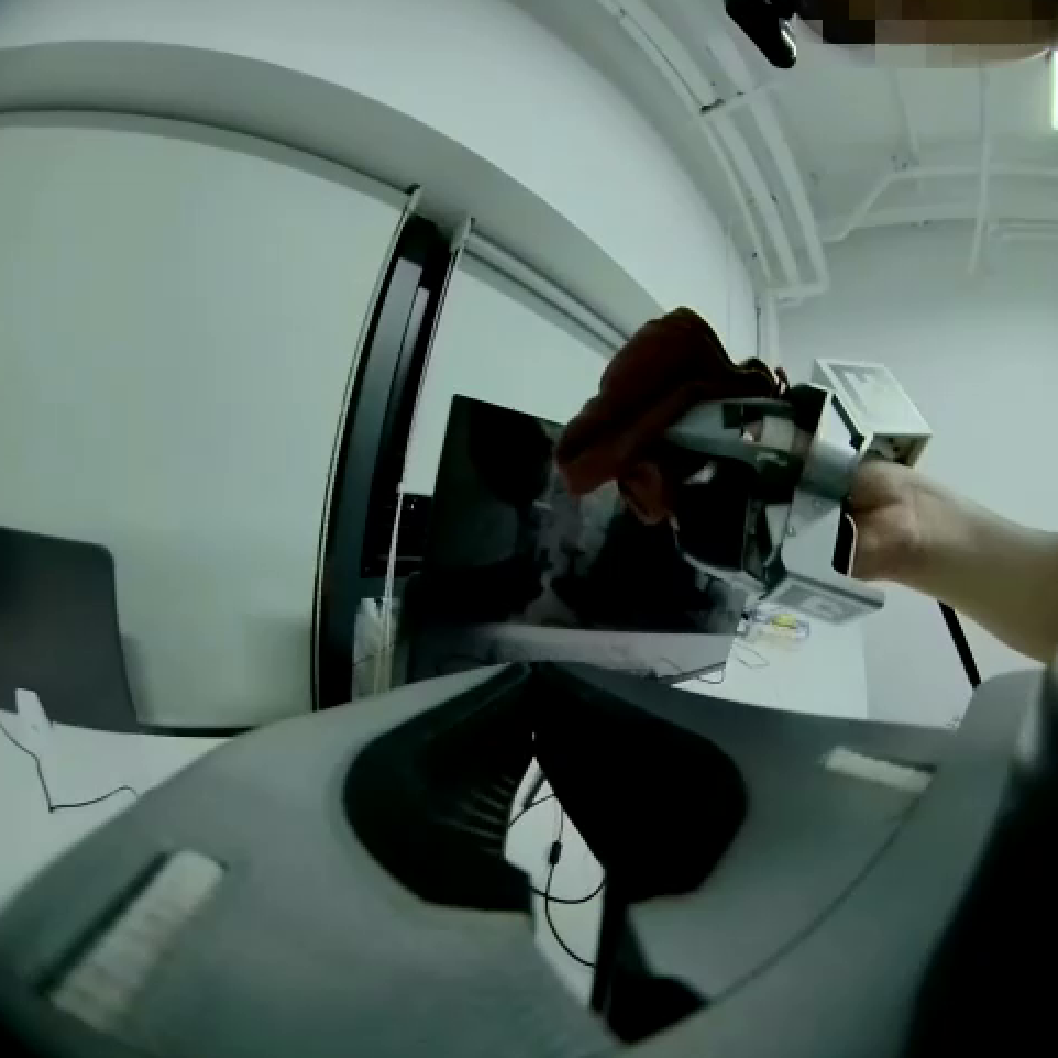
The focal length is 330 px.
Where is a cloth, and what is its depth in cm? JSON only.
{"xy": [676, 366], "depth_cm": 18.0}
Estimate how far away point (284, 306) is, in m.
0.448
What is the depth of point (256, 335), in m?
0.427
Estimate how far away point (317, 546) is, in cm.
53.7
